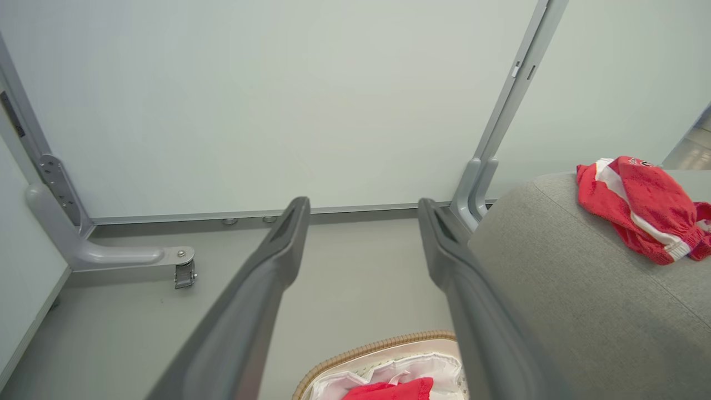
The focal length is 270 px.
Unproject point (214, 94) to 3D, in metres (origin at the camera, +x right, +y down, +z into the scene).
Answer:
(-0.262, -0.181, 0.496)

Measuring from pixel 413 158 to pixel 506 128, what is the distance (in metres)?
0.281

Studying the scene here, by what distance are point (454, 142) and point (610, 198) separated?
14.72 inches

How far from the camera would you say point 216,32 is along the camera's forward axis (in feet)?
1.453

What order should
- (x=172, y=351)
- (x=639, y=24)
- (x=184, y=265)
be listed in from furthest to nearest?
(x=639, y=24) > (x=184, y=265) > (x=172, y=351)

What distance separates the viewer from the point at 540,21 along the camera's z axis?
1.960 feet

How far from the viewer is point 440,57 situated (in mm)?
578

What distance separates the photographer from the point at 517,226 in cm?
49.5

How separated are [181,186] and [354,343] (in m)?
0.492

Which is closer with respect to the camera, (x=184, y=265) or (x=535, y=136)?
(x=184, y=265)

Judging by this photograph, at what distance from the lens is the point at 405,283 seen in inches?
26.24

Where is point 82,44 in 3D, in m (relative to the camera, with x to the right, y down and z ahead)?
(-0.430, -0.232, 0.397)

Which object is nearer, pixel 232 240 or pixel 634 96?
pixel 232 240

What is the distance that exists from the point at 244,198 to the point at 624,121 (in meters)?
1.204

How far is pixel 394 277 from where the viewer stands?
2.215ft

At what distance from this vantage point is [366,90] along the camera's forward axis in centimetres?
57.6

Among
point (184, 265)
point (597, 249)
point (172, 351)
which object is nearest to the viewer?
point (597, 249)

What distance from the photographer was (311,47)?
1.631 ft

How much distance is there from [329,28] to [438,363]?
60.4cm

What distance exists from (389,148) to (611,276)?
0.474m

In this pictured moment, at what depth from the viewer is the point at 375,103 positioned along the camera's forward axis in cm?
59.6

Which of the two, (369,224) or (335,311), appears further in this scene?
(369,224)

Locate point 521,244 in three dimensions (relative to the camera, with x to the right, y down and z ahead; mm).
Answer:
(298, 95, 479)
